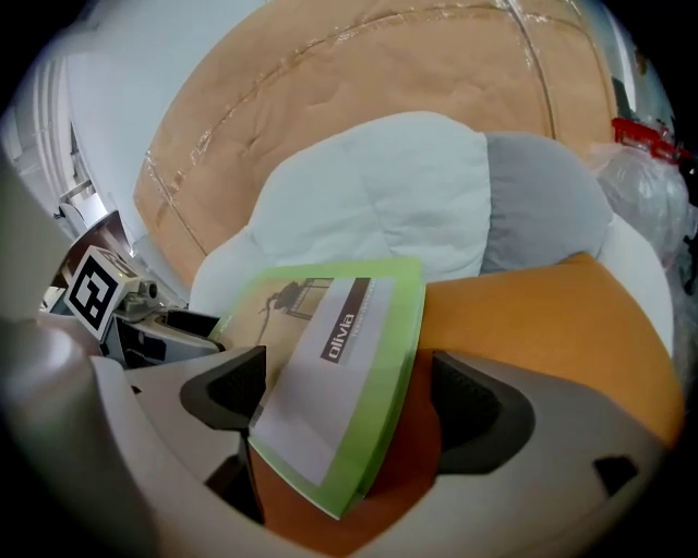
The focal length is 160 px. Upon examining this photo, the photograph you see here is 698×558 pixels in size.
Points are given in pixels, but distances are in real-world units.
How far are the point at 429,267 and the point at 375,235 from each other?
91 millimetres

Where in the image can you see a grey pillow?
(545, 195)

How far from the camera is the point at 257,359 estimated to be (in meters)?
0.095

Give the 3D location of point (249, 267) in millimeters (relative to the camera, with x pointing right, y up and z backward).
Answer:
(-168, 10, -257)

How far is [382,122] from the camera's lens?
0.210 m

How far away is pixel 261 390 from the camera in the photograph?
9.4 centimetres

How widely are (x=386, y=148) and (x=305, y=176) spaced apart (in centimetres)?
13.4

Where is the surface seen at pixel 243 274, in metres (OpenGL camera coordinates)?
(-0.176, -0.001, -0.252)

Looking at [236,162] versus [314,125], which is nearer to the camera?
[314,125]

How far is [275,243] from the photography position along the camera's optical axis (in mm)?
261

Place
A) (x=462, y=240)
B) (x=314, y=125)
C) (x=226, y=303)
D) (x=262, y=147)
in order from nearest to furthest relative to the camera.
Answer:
1. (x=462, y=240)
2. (x=226, y=303)
3. (x=314, y=125)
4. (x=262, y=147)

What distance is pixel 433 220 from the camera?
8.08 inches

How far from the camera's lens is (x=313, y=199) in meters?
0.240

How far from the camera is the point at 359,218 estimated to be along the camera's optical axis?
0.770 feet

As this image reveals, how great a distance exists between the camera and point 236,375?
0.227ft

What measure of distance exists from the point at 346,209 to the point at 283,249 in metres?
0.120

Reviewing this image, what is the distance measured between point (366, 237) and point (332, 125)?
0.857 feet

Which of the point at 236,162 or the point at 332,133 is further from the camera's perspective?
the point at 236,162
